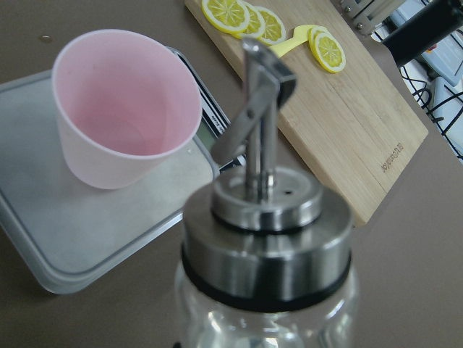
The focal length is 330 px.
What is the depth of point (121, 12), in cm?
34.0
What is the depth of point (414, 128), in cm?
49.8
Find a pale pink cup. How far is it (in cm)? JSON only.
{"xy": [127, 98], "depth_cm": 22.4}
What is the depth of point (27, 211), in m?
0.207
